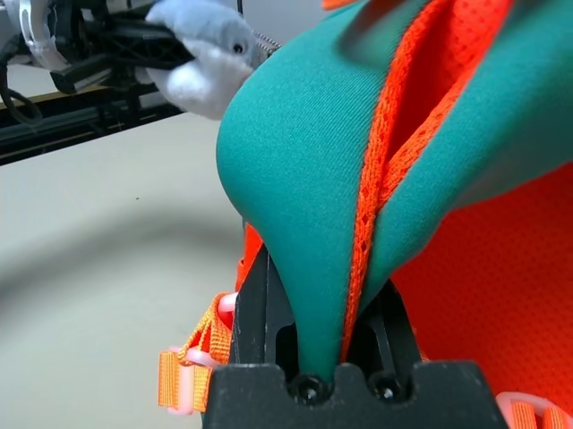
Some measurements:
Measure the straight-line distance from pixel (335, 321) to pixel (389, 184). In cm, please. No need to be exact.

Close to 3 cm.

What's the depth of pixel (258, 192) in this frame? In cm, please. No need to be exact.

The depth is 8 cm.

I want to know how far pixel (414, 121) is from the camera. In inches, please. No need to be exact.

It's 3 in away.

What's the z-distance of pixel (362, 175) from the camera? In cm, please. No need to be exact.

It's 7 cm away.

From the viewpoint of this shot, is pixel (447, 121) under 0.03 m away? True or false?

False

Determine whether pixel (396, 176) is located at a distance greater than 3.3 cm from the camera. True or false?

True

